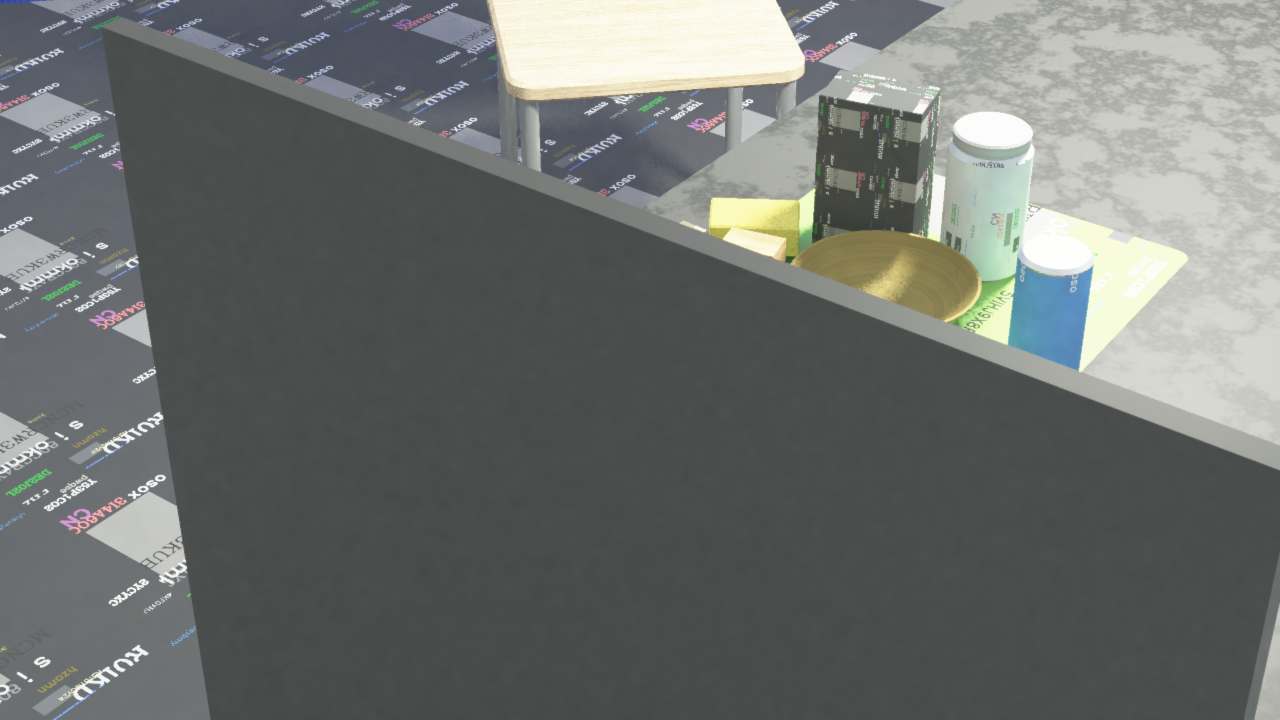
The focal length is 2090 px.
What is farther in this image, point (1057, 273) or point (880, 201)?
point (880, 201)

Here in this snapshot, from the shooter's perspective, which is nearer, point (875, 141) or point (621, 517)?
point (621, 517)

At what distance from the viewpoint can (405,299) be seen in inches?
55.54

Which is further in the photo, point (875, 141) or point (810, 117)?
point (810, 117)

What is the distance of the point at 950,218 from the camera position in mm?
1983

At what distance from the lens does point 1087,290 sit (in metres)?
1.814

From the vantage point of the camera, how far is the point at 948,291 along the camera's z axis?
1.967 metres

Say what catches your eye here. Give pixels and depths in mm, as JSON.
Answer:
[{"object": "bowl", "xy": [898, 270], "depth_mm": 2004}, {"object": "jar", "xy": [987, 191], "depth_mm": 1943}]

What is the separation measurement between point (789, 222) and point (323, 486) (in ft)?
2.081

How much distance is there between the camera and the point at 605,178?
3700mm

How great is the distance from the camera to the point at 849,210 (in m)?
2.029

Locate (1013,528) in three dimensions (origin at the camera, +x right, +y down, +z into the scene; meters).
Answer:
(0.209, 0.094, 1.168)

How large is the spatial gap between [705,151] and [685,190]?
1.639m

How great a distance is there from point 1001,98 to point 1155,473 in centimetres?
129.8

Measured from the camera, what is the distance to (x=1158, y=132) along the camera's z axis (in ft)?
7.428

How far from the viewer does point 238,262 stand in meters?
1.510

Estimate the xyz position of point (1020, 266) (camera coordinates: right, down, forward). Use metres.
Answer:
(0.331, -0.081, 1.814)

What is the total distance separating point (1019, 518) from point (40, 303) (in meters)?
2.497
